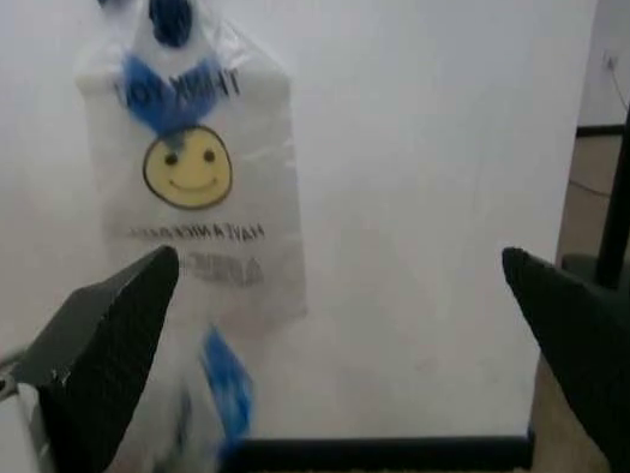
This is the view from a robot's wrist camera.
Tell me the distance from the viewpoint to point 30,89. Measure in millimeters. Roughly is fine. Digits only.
509
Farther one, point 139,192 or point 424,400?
point 424,400
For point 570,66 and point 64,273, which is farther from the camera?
point 64,273
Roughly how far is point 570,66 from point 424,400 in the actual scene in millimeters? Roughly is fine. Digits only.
409
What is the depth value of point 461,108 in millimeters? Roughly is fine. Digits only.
515
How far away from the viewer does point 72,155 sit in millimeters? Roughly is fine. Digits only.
532
